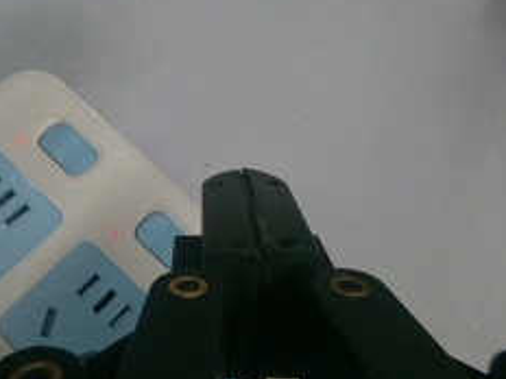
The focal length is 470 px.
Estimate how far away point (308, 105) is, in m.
0.207
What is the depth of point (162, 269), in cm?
13.9
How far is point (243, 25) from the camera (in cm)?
21.7
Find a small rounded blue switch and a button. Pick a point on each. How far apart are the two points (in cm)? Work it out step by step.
Small rounded blue switch: pixel (66, 147), depth: about 14.9 cm
Button: pixel (155, 231), depth: about 14.3 cm
Difference across the image: about 3.9 cm
Depth difference = 14.9 - 14.3 = 0.6 cm
Distance = sqrt(difference across the image^2 + depth difference^2) = sqrt(3.9^2 + 0.6^2) = 3.9 cm
